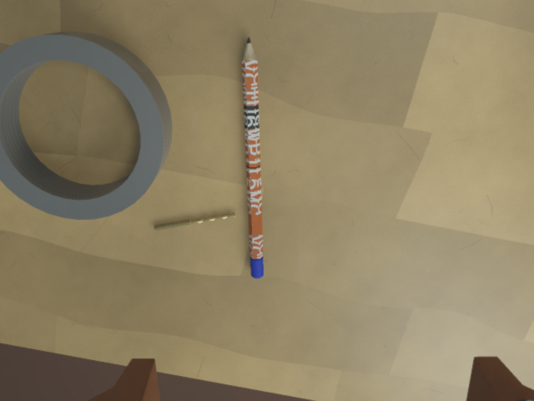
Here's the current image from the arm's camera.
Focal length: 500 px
Gripper pointing at the pencil with under 4 centimetres of offset from its axis? Return JSON.
Answer:
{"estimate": true}
Does the drill bit lie closer than 10 centimetres to the tips of the claw? Return JSON.
Answer:
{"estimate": false}
Where is the roll of tape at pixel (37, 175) left-right relative to the gripper fingers, and how far in cm? Return JSON. Use signs: + is right.
Answer:
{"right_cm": -14.6}
Which direction along each gripper axis, and how far, to get the fingertips on the spot at pixel (435, 93) in cm? Return JSON. Use signs: + is right and up and forward.
Answer:
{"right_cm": 7.9, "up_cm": 4.9, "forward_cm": 17.3}
To line the hand up with the spot at pixel (514, 159), how far left or right, and how far up or down in cm? Return JSON. Positive means right and up.
Answer:
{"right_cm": 13.0, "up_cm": 1.1}
I need the distance from the fingertips to the spot at pixel (441, 400). I need it in cm. Return JSON.
Answer:
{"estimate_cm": 26.8}
Quick one: depth of the pencil in cm? Return JSON.
Answer:
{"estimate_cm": 28.6}
